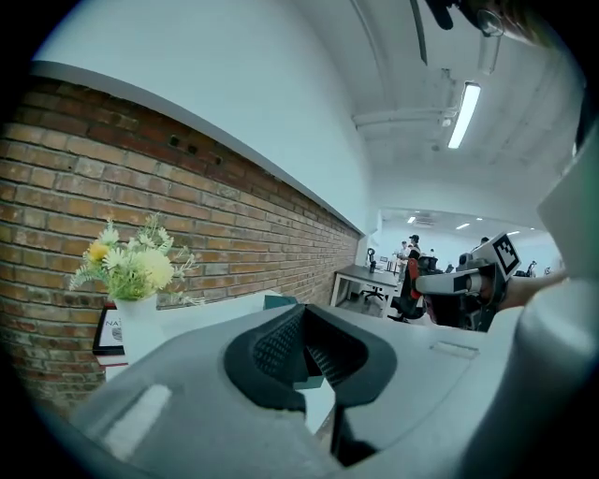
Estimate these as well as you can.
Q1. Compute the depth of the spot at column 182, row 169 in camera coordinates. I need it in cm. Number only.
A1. 40.6

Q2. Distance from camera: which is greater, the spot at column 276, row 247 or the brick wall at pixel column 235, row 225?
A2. spot at column 276, row 247

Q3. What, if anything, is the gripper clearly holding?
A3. The gripper doesn't appear to be holding anything.

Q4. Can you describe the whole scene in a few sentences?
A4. A wide, fisheye view shows an indoor room with a brick wall on the left and a white wall and ceiling above it. White and yellow flowers stand in a white vase beside the brick, and dark gripper jaws fill the lower middle. On the right are a desk, another device with a black-and-white square marker, and people farther back under ceiling lights.

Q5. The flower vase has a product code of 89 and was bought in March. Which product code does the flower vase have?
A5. Product code 89

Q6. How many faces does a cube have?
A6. A cube has six faces.

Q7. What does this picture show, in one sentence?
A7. It shows a gripper's view of a bright indoor workspace with a flower vase by a brick wall and a desk and people in the background.

